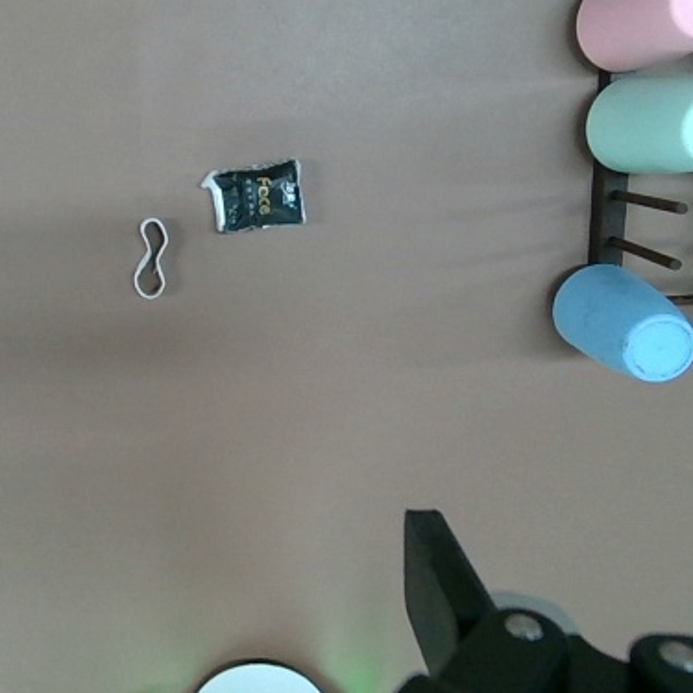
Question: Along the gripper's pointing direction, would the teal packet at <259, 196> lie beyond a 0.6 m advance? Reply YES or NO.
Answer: NO

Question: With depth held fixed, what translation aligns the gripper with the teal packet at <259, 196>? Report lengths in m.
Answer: 0.030 m to the right; 0.066 m up

